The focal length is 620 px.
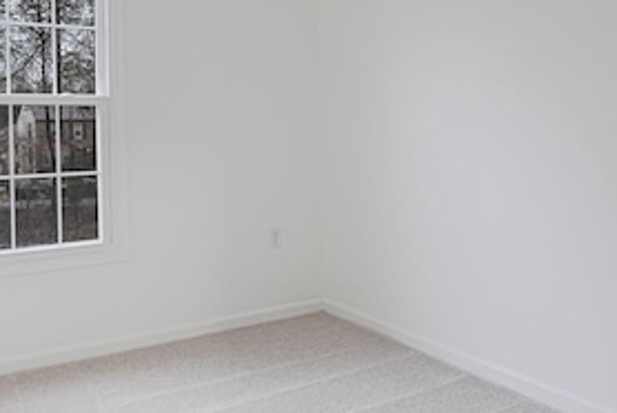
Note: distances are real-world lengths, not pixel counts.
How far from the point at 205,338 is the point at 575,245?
1949mm

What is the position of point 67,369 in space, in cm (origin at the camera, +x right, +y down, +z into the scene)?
(-123, 82, 308)

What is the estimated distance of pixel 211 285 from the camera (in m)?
3.69

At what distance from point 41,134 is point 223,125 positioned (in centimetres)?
107

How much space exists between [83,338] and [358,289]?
1657 mm

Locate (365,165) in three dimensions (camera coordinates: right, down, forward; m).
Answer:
(0.31, -0.26, 3.80)

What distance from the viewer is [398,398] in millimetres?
2994

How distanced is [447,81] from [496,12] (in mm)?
412

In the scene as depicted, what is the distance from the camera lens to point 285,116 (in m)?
3.92

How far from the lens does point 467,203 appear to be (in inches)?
128

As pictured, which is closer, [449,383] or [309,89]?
[449,383]

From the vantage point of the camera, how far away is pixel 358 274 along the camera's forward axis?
3940 millimetres

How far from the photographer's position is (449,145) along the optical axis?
130 inches

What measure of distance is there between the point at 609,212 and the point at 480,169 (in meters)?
0.60

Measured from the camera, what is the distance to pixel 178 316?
357 cm

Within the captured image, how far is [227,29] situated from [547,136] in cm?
180

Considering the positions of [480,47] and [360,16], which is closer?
[480,47]

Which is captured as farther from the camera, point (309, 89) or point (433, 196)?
point (309, 89)

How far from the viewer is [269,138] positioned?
3862mm

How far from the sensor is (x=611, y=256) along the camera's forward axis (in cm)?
274

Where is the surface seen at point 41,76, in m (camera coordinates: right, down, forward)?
(-1.41, -0.68, 3.02)
